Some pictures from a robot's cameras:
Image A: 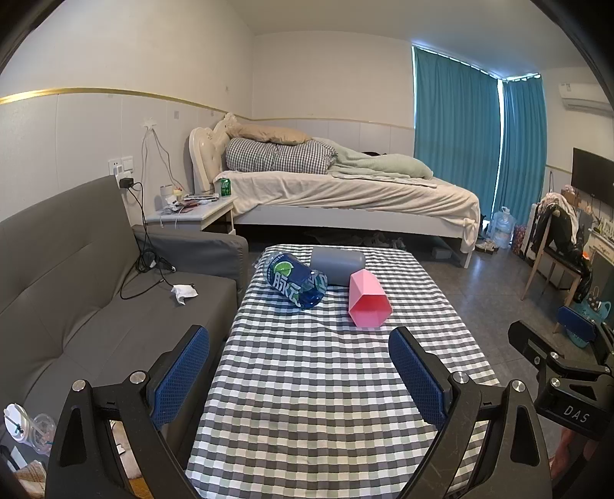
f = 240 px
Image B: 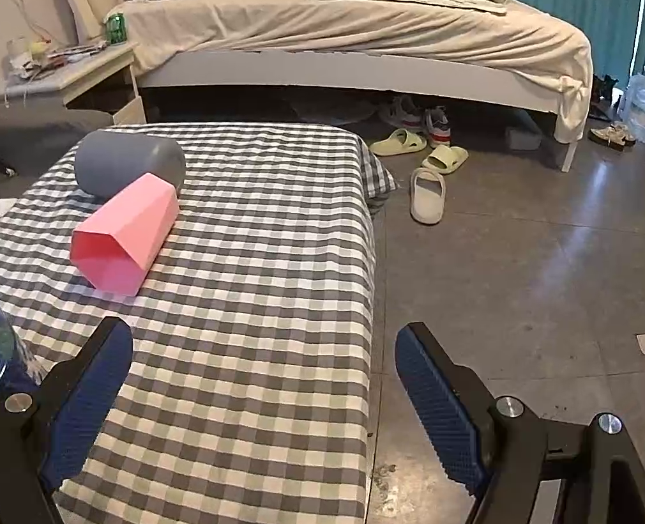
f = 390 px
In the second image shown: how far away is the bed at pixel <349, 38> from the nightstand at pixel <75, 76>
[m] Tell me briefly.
Best guess: 0.929 m.
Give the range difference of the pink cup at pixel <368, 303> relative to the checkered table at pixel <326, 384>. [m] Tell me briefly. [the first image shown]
By about 0.075 m.
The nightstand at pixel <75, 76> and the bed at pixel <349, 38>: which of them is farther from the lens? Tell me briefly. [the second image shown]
It would be the bed.
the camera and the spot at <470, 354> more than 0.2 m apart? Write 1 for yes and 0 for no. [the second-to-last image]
1
